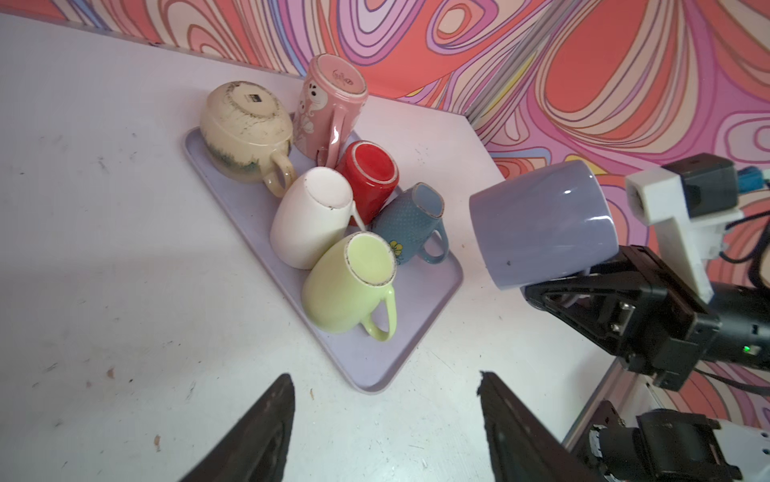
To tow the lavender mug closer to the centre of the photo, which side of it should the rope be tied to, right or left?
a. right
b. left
b
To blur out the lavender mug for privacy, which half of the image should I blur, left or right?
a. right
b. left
a
